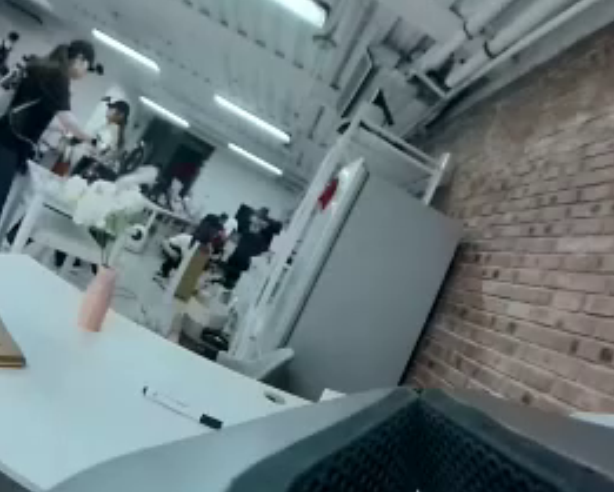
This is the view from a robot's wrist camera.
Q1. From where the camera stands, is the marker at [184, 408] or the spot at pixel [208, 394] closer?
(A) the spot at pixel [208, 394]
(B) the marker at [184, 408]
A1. (B) the marker at [184, 408]

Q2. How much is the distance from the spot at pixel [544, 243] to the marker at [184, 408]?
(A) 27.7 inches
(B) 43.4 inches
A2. (B) 43.4 inches

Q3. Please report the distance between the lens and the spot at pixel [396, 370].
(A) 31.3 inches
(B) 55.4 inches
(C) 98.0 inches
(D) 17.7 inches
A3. (B) 55.4 inches

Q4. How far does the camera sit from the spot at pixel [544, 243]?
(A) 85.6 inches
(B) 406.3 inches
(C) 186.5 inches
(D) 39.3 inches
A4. (D) 39.3 inches

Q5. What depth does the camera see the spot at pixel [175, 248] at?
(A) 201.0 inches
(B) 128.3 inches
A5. (A) 201.0 inches

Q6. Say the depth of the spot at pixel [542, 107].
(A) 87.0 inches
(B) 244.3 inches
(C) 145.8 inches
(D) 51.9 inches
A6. (D) 51.9 inches

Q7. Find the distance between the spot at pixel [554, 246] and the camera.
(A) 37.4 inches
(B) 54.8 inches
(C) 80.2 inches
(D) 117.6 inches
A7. (A) 37.4 inches

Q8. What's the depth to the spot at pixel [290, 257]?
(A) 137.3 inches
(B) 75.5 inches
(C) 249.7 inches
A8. (B) 75.5 inches

